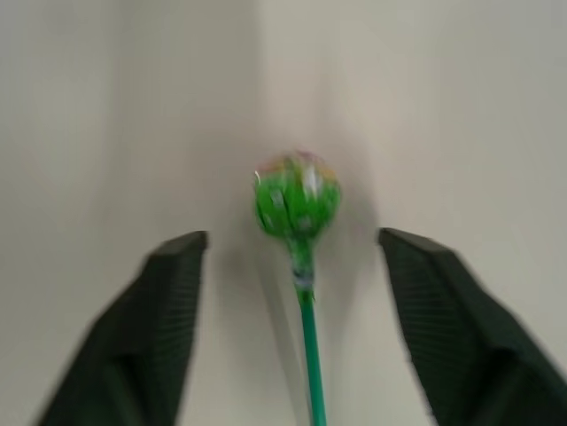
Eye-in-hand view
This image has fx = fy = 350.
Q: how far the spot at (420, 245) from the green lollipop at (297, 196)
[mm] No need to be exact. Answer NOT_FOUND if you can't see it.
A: Around 33 millimeters.
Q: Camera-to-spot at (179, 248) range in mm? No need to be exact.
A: Around 80 millimeters.
